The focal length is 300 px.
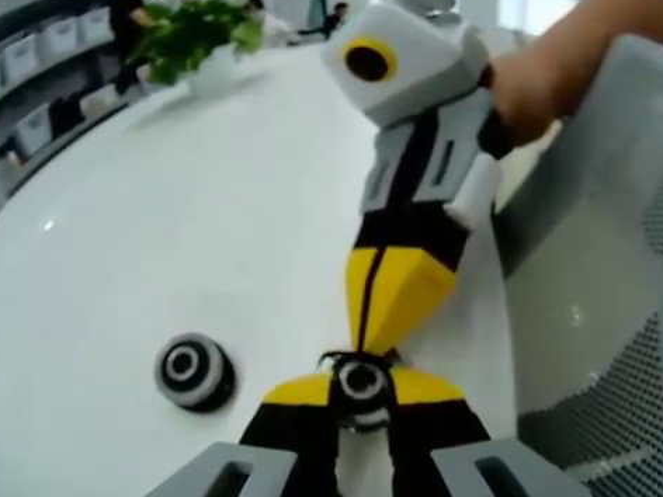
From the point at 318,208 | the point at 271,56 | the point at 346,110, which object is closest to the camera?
the point at 318,208

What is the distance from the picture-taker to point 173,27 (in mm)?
467

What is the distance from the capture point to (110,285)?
0.20 meters

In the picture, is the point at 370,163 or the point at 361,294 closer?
the point at 361,294

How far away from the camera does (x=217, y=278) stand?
20.0cm

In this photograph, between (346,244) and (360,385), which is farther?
(346,244)

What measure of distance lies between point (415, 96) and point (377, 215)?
2.58 inches

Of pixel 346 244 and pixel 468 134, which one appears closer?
pixel 468 134

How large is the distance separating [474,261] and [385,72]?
0.437 feet

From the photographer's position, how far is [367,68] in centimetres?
12.7

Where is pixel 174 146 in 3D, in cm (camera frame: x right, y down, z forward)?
(-25.5, -15.9, 41.4)

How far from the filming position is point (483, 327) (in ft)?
0.49

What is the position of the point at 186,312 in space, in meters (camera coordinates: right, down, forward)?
(-0.098, 0.043, 0.180)

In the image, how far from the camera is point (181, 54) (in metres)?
0.53

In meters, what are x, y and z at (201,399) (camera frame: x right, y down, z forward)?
(-0.064, 0.073, 0.122)

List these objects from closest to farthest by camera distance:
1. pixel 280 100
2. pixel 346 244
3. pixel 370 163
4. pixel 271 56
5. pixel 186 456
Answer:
pixel 186 456
pixel 346 244
pixel 370 163
pixel 280 100
pixel 271 56

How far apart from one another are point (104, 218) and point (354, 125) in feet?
1.13

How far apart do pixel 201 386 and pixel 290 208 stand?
0.537 ft

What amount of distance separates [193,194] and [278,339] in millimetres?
204

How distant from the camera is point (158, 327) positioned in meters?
0.17

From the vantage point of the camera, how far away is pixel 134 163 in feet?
1.30

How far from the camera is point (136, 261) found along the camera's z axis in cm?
22.3

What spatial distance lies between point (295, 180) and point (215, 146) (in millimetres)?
175
